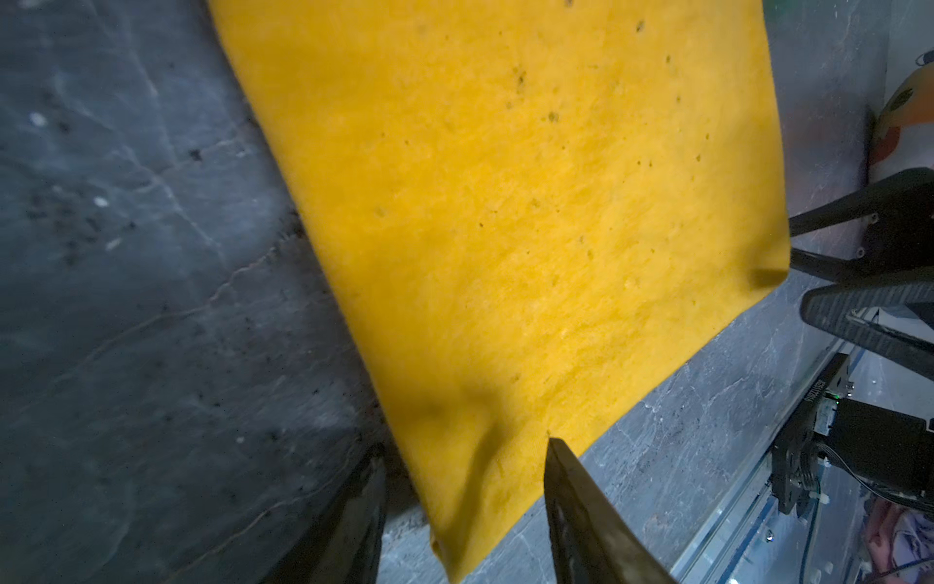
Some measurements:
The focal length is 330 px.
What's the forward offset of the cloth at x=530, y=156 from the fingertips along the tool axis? 4 cm.
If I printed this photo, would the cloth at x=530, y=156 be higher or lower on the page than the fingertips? Higher.
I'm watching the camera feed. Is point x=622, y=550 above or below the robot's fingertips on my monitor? Below.
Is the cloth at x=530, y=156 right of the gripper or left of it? Right.
